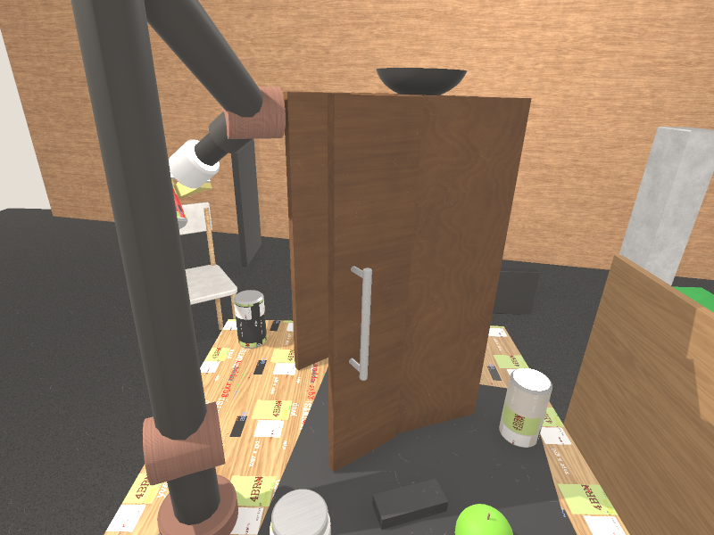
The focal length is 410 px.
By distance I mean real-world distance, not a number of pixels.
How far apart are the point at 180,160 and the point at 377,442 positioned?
570mm

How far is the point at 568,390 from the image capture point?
7.288 ft

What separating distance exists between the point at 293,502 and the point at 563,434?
518mm

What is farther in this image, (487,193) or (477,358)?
(477,358)

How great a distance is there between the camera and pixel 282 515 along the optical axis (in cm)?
44.3

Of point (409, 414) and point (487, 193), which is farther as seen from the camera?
point (409, 414)

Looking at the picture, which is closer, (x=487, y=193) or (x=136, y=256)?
(x=136, y=256)

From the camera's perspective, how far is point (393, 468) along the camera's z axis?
65.3 cm

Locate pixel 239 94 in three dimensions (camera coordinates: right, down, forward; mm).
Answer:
(-160, -236, 555)

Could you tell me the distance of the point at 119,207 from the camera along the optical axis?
397 millimetres

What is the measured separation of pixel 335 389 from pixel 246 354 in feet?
1.35

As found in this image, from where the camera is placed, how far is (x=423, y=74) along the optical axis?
1.949 ft

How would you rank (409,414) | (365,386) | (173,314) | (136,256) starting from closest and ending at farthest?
(136,256)
(173,314)
(365,386)
(409,414)

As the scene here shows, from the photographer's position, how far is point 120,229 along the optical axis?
40.6cm

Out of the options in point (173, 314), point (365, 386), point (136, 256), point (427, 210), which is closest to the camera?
point (136, 256)

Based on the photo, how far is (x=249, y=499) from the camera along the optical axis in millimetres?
598

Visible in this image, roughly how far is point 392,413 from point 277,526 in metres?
0.29

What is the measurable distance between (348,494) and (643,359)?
2.313ft

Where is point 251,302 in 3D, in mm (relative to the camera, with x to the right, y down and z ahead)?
(-233, 78, 898)

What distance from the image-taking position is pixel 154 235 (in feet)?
1.34

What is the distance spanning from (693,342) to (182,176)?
0.96 meters

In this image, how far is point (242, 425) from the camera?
0.73m

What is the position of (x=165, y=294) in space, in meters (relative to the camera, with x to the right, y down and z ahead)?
(-0.201, 0.029, 0.428)
